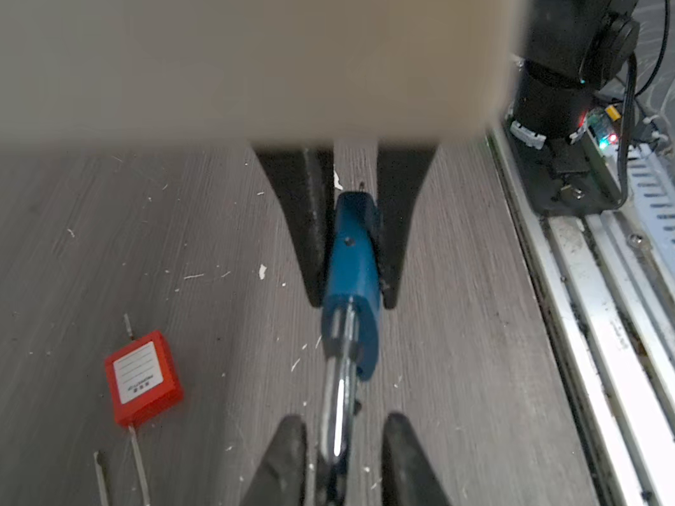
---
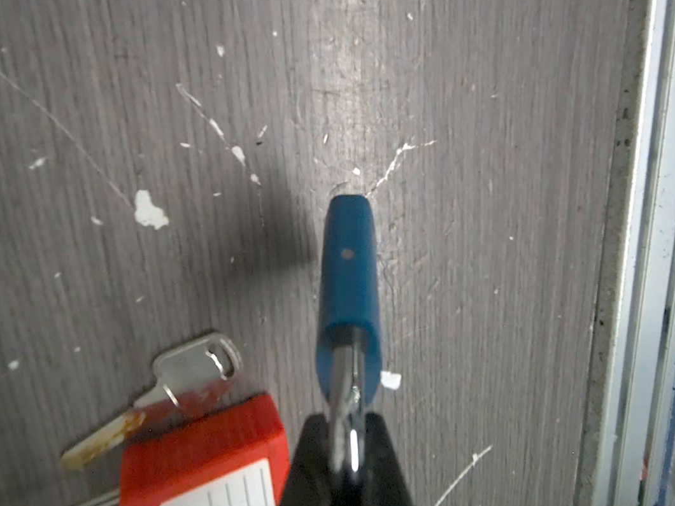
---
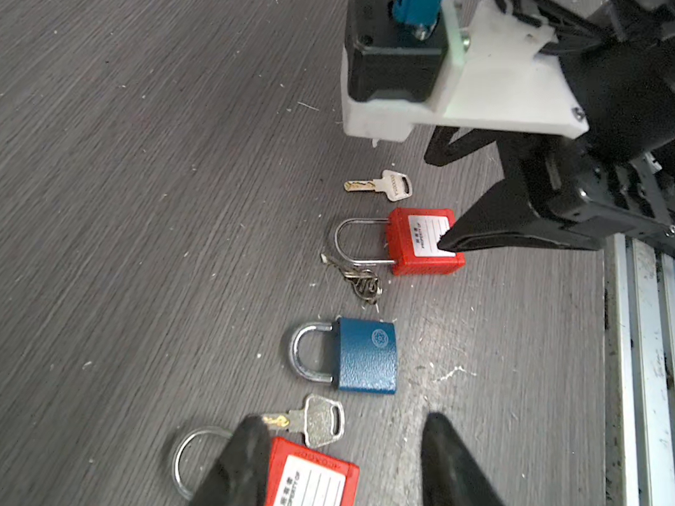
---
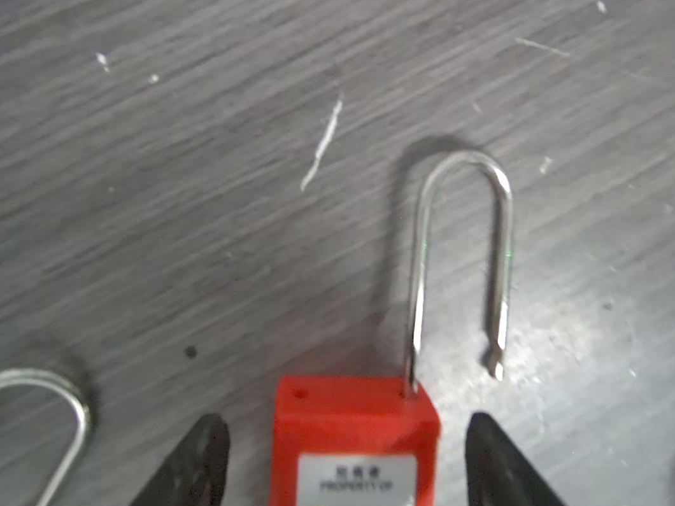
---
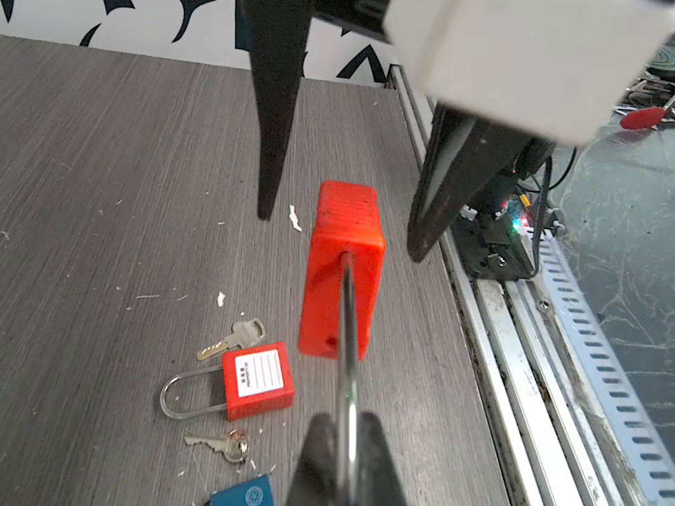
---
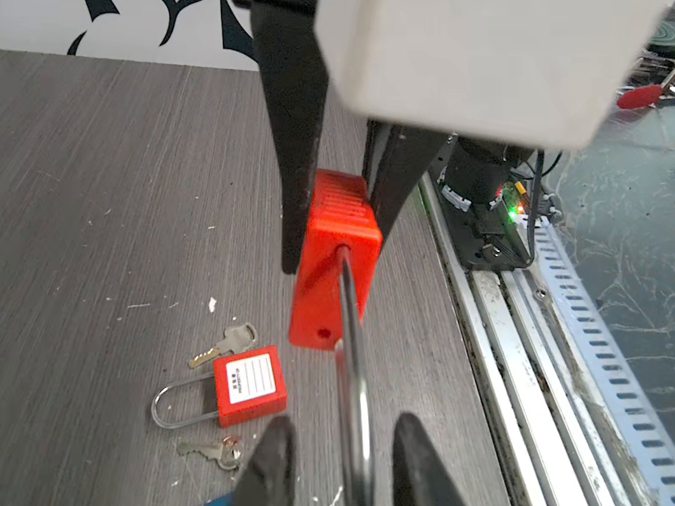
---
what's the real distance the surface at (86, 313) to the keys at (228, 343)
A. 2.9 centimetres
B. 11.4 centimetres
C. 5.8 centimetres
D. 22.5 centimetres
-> B
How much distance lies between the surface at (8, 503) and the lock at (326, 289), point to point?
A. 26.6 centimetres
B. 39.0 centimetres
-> A
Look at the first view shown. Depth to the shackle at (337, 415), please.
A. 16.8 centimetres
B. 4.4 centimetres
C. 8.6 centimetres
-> C
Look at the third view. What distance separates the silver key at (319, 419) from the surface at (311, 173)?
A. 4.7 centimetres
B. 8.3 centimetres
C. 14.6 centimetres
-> C
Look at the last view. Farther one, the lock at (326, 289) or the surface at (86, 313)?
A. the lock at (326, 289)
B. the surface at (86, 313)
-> B
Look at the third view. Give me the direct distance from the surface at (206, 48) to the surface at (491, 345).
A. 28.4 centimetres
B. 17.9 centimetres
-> A
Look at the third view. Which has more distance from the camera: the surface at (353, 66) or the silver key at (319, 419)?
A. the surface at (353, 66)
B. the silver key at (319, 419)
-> B
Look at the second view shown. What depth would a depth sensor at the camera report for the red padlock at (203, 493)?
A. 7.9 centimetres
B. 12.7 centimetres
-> B
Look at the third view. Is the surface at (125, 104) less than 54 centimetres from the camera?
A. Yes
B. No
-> A
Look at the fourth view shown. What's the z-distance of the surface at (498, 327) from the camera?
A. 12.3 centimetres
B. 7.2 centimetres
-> A
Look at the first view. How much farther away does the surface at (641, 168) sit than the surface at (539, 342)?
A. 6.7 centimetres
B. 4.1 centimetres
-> A
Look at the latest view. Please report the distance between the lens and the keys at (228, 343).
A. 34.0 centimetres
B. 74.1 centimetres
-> A
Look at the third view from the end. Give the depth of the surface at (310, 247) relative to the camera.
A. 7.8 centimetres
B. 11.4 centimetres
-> B
